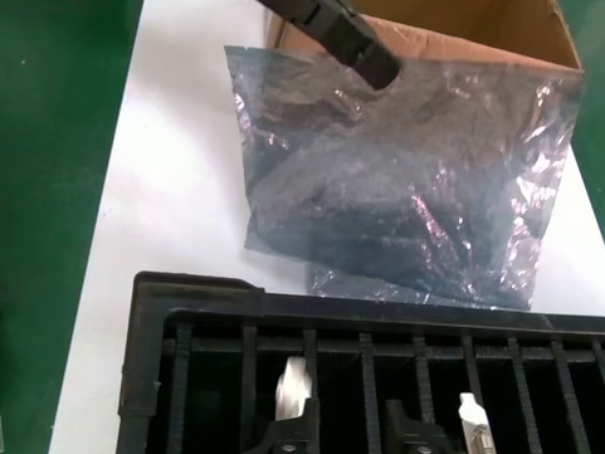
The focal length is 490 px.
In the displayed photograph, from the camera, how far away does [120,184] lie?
471 millimetres

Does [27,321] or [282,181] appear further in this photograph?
[27,321]

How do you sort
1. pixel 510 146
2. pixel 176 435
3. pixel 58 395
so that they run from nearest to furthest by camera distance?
pixel 176 435
pixel 510 146
pixel 58 395

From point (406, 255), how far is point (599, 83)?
6.939ft

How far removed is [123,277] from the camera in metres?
0.429

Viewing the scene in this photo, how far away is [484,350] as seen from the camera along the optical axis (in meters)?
0.350

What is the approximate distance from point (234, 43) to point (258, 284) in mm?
318

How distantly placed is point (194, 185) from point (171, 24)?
0.753 ft

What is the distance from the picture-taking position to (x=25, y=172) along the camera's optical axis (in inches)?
47.46

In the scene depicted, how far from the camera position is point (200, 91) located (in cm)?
55.2

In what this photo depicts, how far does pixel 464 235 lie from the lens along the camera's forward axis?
436 mm

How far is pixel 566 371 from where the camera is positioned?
1.167 feet

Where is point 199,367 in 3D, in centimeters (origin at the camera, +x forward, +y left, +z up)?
(30.8, 6.4, -8.7)

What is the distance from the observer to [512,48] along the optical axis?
609mm

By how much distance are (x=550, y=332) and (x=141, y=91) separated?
0.453 metres

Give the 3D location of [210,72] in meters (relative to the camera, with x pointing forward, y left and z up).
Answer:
(0.570, 0.105, 0.177)

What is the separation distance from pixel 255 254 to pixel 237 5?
14.10 inches

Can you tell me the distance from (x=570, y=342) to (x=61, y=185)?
117.0cm

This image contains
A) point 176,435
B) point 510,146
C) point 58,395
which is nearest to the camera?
point 176,435

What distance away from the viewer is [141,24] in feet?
1.905

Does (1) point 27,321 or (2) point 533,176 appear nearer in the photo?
(2) point 533,176

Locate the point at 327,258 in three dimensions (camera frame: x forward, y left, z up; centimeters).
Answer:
(46.0, -2.4, -2.9)
